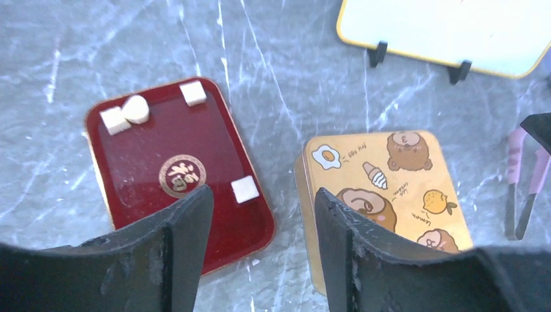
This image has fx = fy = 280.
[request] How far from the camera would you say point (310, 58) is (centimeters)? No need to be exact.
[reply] The camera is 44cm from point (310, 58).
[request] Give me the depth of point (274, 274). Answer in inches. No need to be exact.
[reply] It's about 13in away.
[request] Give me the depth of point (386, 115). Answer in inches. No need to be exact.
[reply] Roughly 17in.
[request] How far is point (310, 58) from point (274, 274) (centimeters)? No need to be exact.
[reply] I'd say 32cm.
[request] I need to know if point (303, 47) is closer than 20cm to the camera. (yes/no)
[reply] No
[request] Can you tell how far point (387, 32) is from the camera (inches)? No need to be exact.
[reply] Around 17in.
